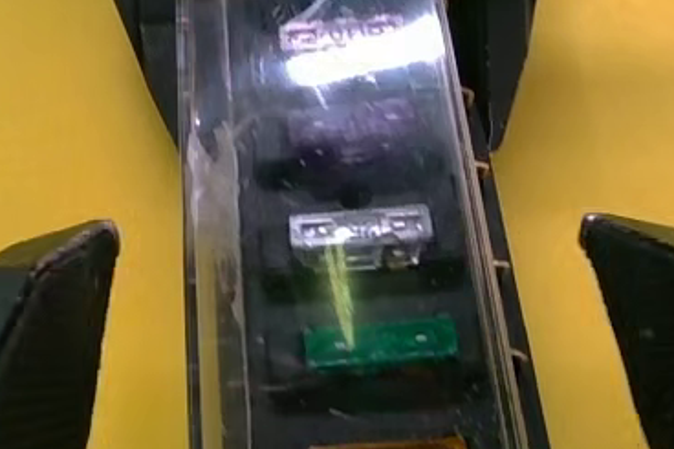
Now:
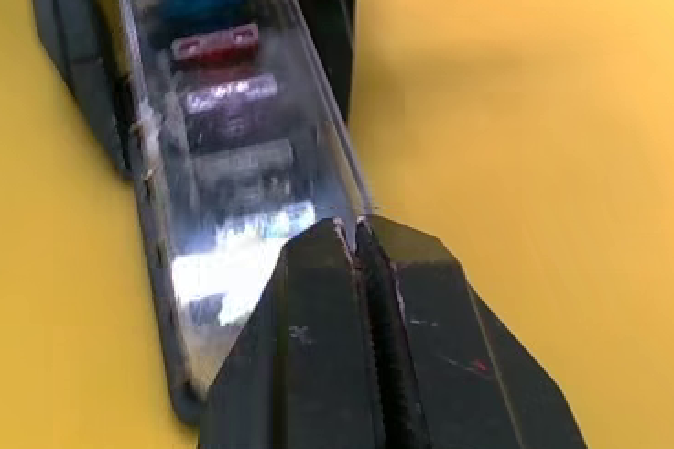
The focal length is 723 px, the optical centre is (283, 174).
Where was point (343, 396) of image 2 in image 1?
on the gripper
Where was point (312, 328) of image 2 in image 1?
on the gripper
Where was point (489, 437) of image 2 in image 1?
on the gripper
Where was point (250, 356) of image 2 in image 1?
on the gripper
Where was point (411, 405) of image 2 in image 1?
on the gripper
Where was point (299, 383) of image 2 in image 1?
on the gripper
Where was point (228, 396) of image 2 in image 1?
on the gripper
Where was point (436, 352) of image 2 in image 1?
on the gripper
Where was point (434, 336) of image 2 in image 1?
on the gripper
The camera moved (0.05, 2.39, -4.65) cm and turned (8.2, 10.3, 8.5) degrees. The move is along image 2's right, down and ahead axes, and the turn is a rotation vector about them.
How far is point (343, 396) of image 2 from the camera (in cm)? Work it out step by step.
In image 1: it moves with the camera, so can't triangulate
Estimated depth ≈ 6.2 cm
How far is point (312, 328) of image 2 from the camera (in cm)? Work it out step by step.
In image 1: it moves with the camera, so can't triangulate
Estimated depth ≈ 6.8 cm
